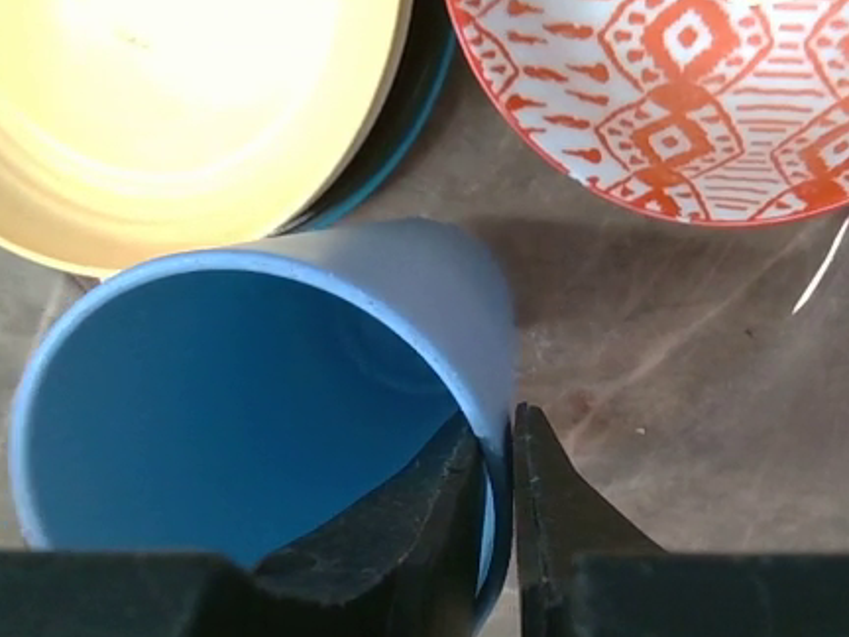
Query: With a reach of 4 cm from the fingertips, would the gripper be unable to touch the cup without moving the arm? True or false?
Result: true
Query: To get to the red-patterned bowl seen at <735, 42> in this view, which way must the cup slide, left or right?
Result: right
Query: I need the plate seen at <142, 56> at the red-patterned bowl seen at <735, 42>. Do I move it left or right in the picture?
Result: right
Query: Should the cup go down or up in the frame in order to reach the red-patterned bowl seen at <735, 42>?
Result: up
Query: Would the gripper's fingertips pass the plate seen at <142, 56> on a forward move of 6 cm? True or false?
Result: false
